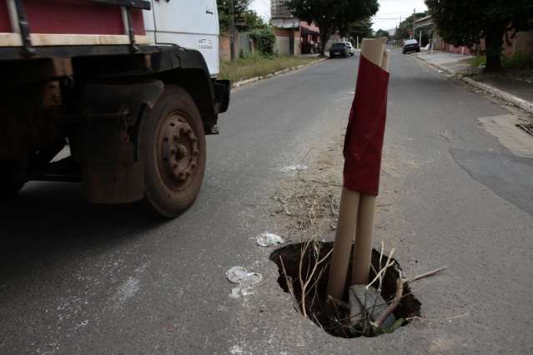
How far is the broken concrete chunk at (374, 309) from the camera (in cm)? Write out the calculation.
Edge pixels: (349, 314), (394, 315)
Real size ~ 25.8 cm
Size in pixels = sqrt((394 - 349)**2 + (315 - 314)**2) = 45 px
Focal length ~ 410 px
Depth = focal length * real size / size in pixels = 410 * 25.8 / 45 = 235.1 cm
